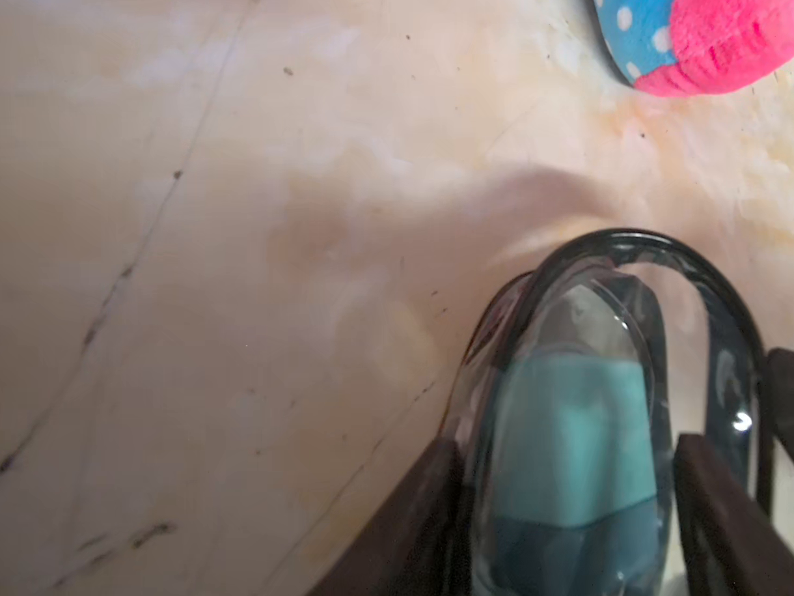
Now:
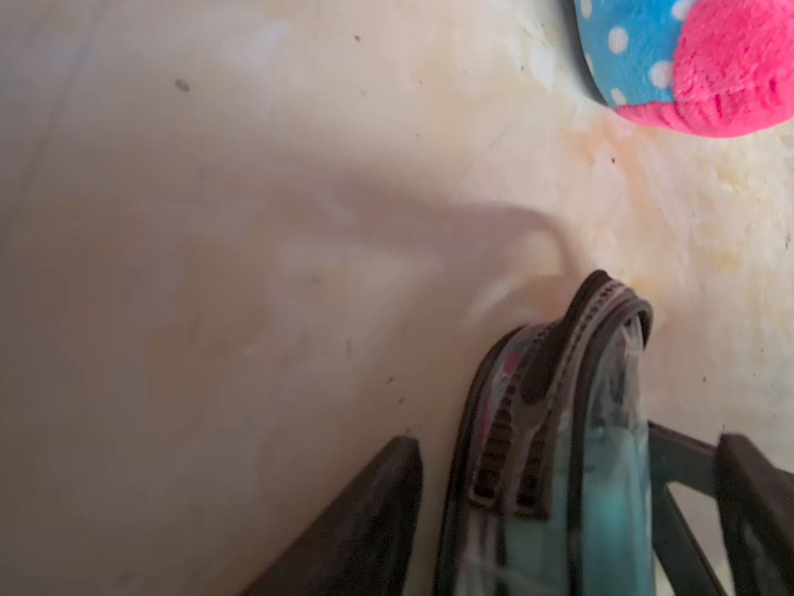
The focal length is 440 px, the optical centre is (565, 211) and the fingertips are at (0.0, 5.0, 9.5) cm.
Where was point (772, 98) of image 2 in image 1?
[759, 40]
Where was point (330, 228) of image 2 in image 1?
[388, 174]
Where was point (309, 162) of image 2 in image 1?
[373, 126]
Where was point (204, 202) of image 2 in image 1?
[302, 150]
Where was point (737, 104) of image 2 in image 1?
[729, 52]
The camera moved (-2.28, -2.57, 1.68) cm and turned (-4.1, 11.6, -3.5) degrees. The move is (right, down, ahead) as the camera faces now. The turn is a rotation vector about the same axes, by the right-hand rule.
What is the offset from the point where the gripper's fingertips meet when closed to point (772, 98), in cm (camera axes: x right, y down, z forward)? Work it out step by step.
Same point in image 1: (759, 40)
Lens distortion: small
Corrected for the turn = (759, 40) rotated by (4.1, -11.6, 3.5) degrees = (674, 25)
Shift in x = 674 - 772 = -98 px
Pixels from centre = 674 - 565 = 109 px
Depth = (focal length · move right - pixels from centre · move ahead) / shift = (440 · (-2.28) - 109 · 1.68) / (-98) = (-1003.2 - 183.12) / (-98) = -1186.32 / (-98) = 12.1 cm
Right of the camera ≈ 5.7 cm
Down from the camera ≈ -2.9 cm
Offset = (right, down, depth) - fingertips = (5.7, -2.9, 12.1) - (0.0, 5.0, 9.5) = (5.7, -7.9, 2.6) cm
If I closed now, would that point be between the fingertips? no
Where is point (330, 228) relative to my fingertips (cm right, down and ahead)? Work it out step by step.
Same point in image 1: (388, 174)
Lens distortion: small
Corrected for the turn = (388, 174) rotated by (4.1, -11.6, 3.5) degrees = (275, 121)
Shift in y = 121 - 228 = -107 px
Pixels from centre = 121 - 211 = -90 px
Depth = (focal length · move down - pixels from centre · move ahead) / shift = (440 · (-2.57) - (-90) · 1.68) / (-107) = (-1130.8 - (-151.2)) / (-107) = -979.6 / (-107) = 9.2 cm
Right of the camera = (x - centre x) · depth / focal length = (330 - 565) · 9.2 / 440 = -4.9 cm
Down from the camera = (y - centre y) · depth / focal length = (228 - 211) · 9.2 / 440 = 0.4 cm
Offset = (right, down, depth) - fingertips = (-4.9, 0.4, 9.2) - (0.0, 5.0, 9.5) = (-4.9, -4.6, -0.3) cm
If I closed now, would that point be between the fingertips? no
